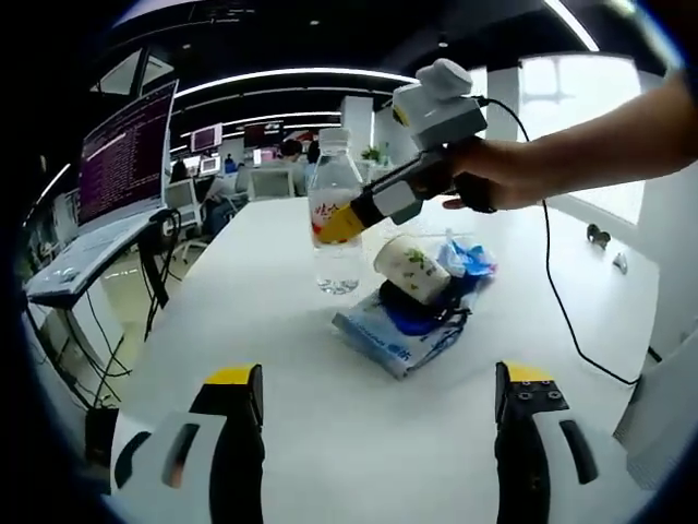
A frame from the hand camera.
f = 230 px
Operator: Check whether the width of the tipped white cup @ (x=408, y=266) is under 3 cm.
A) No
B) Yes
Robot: A) No
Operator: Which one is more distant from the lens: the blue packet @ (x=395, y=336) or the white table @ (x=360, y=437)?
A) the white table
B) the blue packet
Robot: B) the blue packet
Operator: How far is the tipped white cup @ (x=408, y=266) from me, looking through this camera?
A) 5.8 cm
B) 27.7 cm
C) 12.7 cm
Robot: B) 27.7 cm
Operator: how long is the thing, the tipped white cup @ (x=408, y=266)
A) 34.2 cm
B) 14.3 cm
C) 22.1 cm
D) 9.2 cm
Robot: D) 9.2 cm
